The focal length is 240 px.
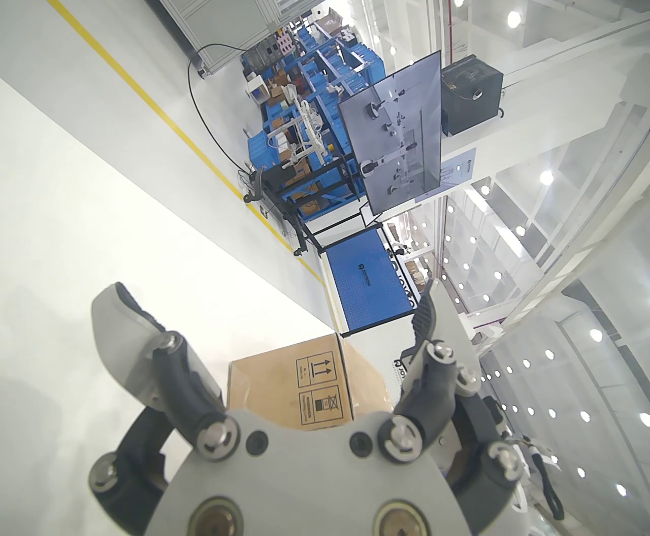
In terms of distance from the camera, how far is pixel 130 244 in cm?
25.7

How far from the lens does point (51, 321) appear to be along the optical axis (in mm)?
163

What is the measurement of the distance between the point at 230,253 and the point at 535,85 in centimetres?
439.9

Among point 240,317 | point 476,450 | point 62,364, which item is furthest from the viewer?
point 240,317

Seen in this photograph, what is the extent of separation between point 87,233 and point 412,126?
96.49 inches

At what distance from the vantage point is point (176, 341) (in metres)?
0.075

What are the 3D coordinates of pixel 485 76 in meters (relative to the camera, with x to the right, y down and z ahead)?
(1.993, -2.237, 2.575)

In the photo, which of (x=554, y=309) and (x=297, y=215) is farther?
(x=554, y=309)

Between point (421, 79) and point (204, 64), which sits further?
point (204, 64)

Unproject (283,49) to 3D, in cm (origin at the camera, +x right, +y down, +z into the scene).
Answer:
(-45.8, -378.5, 394.0)

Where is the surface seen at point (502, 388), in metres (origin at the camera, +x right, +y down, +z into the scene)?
(4.920, 2.964, 5.951)

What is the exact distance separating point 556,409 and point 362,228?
238.03 inches

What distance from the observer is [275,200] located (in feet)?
8.595

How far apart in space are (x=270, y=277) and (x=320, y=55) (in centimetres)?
421.7

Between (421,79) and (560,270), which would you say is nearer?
(421,79)

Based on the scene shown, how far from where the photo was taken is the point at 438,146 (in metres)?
2.255

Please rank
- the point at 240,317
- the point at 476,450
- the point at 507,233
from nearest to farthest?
the point at 476,450 < the point at 240,317 < the point at 507,233

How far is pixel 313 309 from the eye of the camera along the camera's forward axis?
2.799m

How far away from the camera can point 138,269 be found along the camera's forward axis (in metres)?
0.255

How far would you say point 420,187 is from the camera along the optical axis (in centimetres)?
264.9

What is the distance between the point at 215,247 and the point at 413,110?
223.0 cm

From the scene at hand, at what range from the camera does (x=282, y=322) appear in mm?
539

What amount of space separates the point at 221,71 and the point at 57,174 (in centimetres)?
387.1
